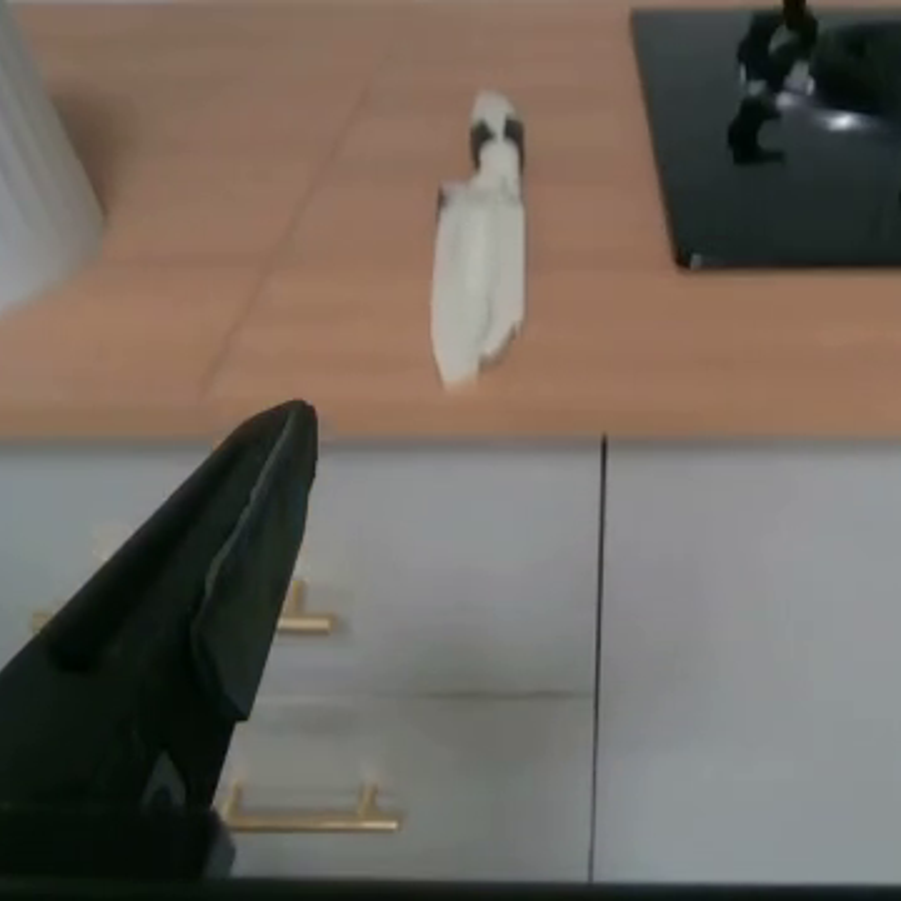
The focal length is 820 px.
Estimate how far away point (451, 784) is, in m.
0.602
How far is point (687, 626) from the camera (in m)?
0.461
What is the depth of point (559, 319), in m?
0.357
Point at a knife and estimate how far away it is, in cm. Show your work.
Position in the image: (481, 251)
Endpoints: (436, 237), (526, 241)
Apparent size = √((526 − 436)² + (241 − 237)²) = 90 px
Real size ≈ 4.4 cm
Depth = focal length × real size ÷ apparent size = 820 × 4.4 ÷ 90 = 40.1 cm
